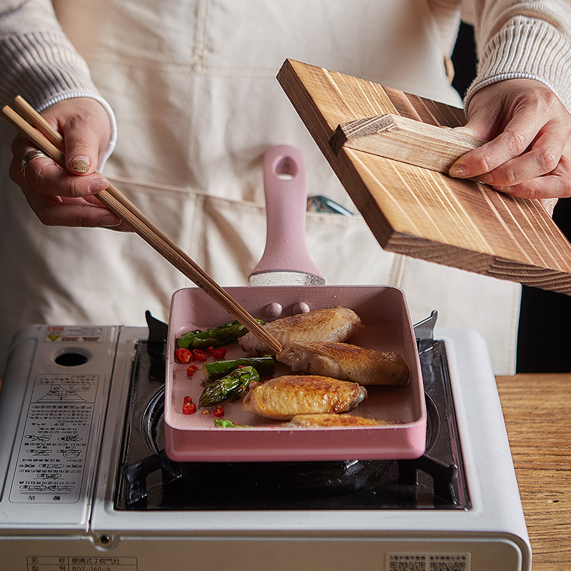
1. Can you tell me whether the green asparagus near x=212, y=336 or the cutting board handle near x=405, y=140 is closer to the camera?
the cutting board handle
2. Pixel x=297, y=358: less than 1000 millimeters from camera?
yes
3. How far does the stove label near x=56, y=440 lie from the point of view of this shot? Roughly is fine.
708 millimeters
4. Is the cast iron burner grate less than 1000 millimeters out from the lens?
yes
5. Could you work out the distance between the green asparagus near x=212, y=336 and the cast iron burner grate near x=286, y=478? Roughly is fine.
131 millimeters
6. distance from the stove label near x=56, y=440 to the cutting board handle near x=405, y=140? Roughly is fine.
312 millimeters
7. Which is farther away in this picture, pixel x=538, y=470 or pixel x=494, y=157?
pixel x=538, y=470
